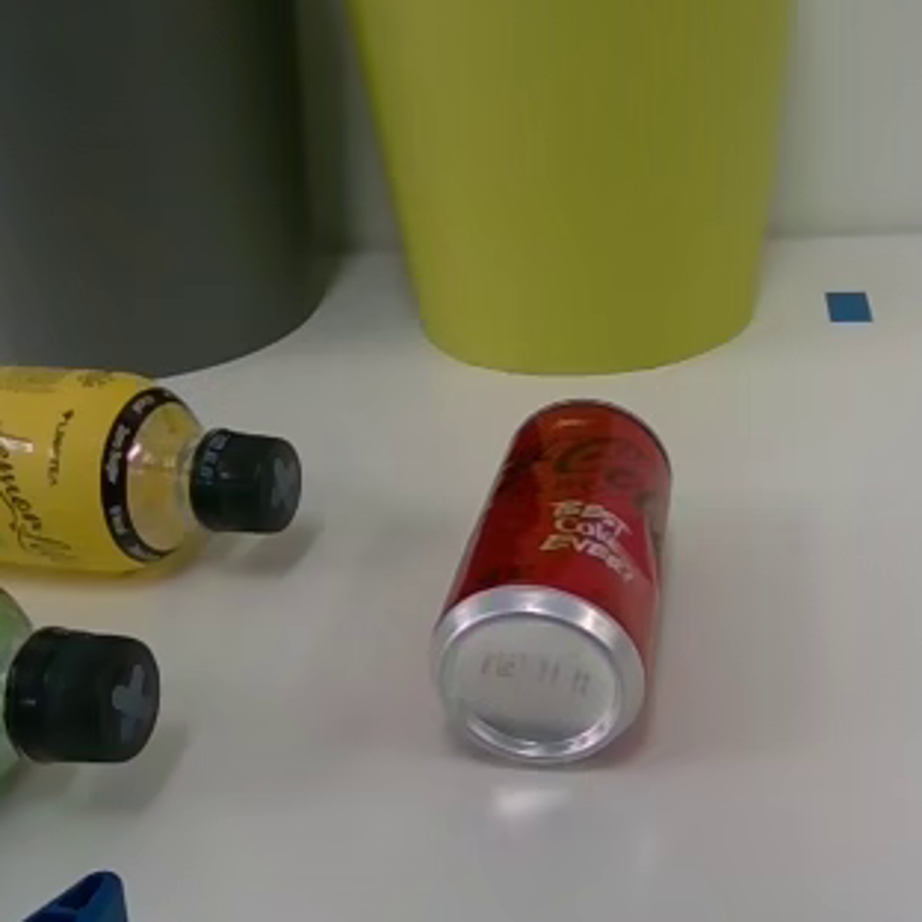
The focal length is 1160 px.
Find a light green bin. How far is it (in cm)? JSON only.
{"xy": [580, 22], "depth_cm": 40.5}
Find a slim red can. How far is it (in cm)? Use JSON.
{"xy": [554, 574], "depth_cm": 26.9}
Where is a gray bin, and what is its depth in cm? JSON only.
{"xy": [101, 54], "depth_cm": 43.1}
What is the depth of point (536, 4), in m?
0.401
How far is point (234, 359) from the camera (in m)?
0.531
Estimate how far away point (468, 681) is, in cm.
27.6
